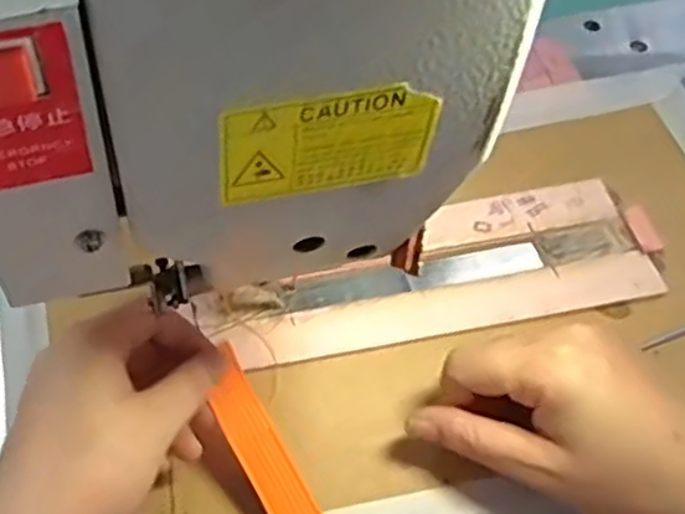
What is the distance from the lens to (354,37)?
18.9 cm

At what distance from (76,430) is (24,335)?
0.116m

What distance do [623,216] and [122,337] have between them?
0.908 ft

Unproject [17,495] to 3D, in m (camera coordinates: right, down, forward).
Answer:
(-0.112, 0.083, 0.256)

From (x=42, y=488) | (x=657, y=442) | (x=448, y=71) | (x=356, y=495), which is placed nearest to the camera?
(x=448, y=71)

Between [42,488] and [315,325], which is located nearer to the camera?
[42,488]

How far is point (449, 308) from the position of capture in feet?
1.340

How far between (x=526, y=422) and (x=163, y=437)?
0.485ft

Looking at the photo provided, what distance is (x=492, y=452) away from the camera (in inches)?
13.29

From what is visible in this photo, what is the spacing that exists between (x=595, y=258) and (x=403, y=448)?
0.471 ft

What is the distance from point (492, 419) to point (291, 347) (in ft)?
0.315

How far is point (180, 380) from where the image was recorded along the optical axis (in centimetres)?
31.3

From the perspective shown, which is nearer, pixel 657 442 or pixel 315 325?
pixel 657 442

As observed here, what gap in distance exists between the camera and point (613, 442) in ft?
1.049

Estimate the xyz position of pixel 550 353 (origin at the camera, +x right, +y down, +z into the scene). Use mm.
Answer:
(76, 36, 324)

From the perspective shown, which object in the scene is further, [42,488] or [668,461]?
[668,461]

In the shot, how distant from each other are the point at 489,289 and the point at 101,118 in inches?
10.53

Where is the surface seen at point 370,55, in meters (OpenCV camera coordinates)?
(0.006, -0.049, 0.195)

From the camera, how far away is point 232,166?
0.692 feet

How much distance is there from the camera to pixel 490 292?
0.416 m

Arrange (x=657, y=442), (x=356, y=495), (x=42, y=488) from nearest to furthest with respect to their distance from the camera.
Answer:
(x=42, y=488), (x=657, y=442), (x=356, y=495)

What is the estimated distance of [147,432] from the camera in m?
0.293

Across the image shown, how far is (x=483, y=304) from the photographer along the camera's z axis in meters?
0.411
